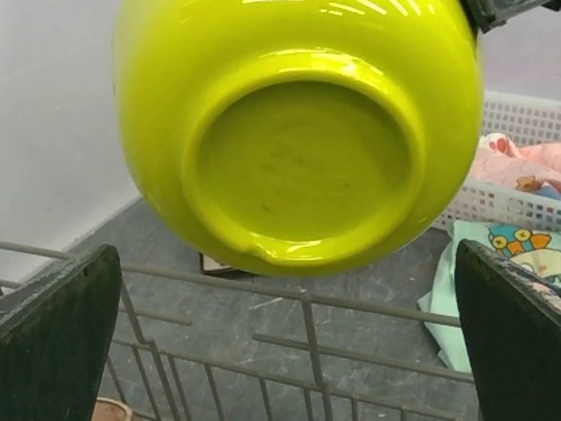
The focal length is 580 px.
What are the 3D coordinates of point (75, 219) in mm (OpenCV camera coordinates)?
(-292, 11, 827)

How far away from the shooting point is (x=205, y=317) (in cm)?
64.5

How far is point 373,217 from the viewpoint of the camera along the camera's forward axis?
14.8cm

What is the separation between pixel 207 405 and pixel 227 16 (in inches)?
18.97

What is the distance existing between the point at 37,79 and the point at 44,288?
0.701 meters

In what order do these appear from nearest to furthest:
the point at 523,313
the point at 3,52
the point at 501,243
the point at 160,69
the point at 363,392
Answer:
the point at 523,313
the point at 160,69
the point at 363,392
the point at 501,243
the point at 3,52

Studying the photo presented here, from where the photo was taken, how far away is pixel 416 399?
0.526 metres

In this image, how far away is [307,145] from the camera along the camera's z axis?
0.136 meters

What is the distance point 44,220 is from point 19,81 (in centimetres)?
18.7

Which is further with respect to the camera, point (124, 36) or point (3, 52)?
point (3, 52)

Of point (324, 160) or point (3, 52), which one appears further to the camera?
point (3, 52)

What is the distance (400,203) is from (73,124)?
0.731 metres

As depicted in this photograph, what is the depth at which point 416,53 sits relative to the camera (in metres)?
0.124

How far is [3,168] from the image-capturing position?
0.718 m

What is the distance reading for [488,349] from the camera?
0.123m

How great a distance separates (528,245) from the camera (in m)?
0.597

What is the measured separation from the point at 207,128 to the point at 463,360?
476mm

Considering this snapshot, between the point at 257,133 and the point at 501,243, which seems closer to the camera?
the point at 257,133

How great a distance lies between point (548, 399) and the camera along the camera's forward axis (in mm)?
95

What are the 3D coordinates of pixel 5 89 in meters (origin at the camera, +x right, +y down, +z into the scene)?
(-0.334, -0.147, 0.699)

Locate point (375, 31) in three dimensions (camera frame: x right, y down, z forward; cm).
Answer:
(2.0, -3.8, 12.1)

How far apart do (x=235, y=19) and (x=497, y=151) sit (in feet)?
2.342

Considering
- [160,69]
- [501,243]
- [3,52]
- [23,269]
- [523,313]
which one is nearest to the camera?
[523,313]
